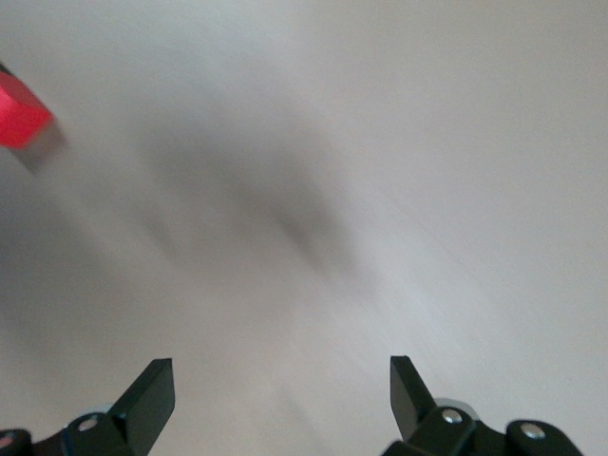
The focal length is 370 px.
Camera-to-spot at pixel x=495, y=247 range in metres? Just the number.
0.26

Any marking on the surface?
The grey surface has a blurry, darker smudge-like patch on it.

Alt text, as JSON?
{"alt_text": "Robot gripper fingers above a grey surface with a red block at the left edge"}

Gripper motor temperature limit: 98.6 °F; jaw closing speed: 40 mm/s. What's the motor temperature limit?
The gripper motor temperature limit is 98.6 °F.

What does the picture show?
Two black gripper fingers reach in from the bottom edge over a plain grey surface, with a red block partly in view at the left edge.

